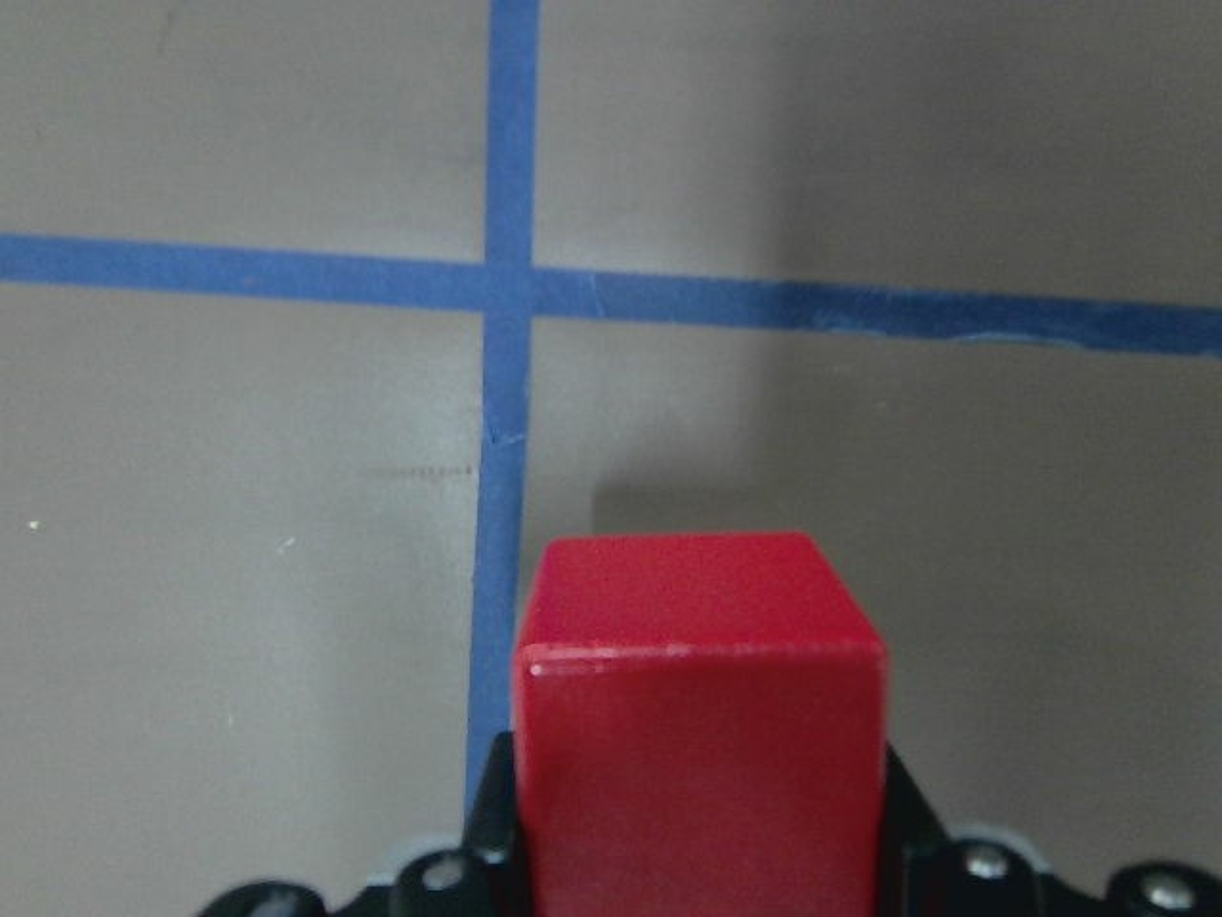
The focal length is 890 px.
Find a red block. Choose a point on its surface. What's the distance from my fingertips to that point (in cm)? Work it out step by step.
Where the fingertips would meet: pixel (684, 779), depth ~ 16.0 cm
Red block: pixel (701, 673), depth ~ 11.0 cm
Ahead = object depth - fingertip depth = 11.0 - 16.0 = -5.0 cm
Right of the fingertips ~ -0.2 cm
Down from the fingertips ~ -3.1 cm
Distance = sqrt(ahead**2 + right**2 + down**2) = sqrt((-5.0)**2 + (-0.2)**2 + (-3.1)**2) = 5.9 cm
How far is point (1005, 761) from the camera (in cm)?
20.0
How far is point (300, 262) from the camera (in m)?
0.188
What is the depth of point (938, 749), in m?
0.200
